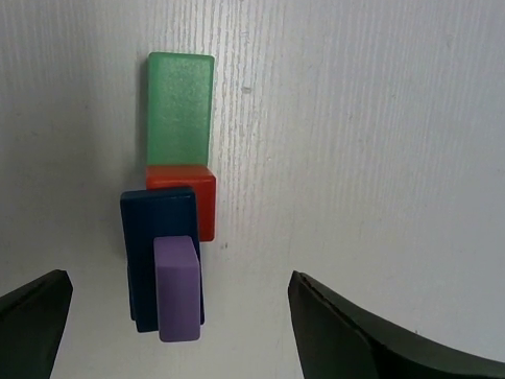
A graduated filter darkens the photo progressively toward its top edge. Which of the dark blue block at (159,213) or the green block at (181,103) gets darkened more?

the green block

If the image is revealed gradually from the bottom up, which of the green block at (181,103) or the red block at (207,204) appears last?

the green block

